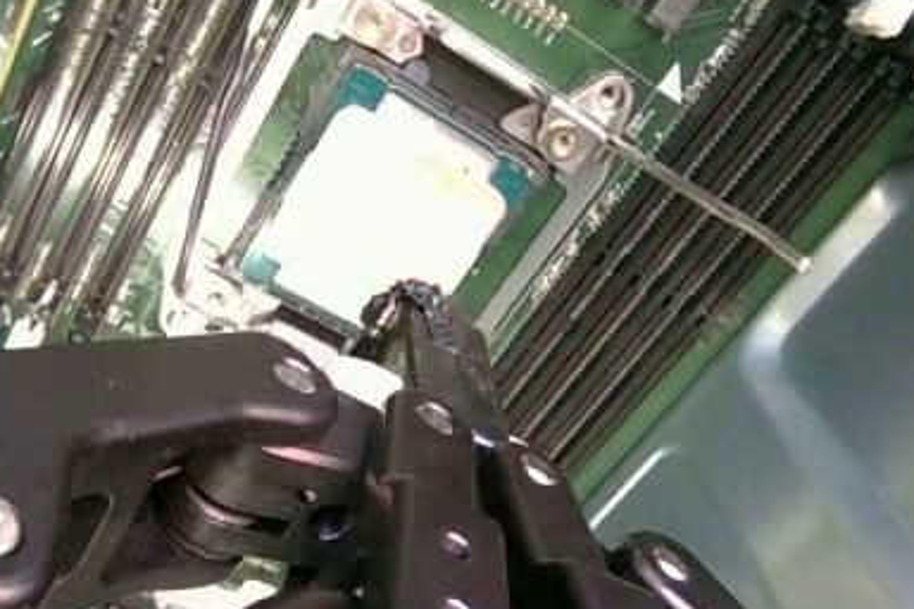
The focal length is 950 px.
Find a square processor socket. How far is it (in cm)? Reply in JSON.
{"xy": [396, 196], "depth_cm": 20.3}
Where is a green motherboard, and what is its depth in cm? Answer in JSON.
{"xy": [348, 72], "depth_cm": 19.2}
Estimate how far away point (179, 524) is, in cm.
11.3
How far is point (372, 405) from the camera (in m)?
0.132
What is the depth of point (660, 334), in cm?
22.9
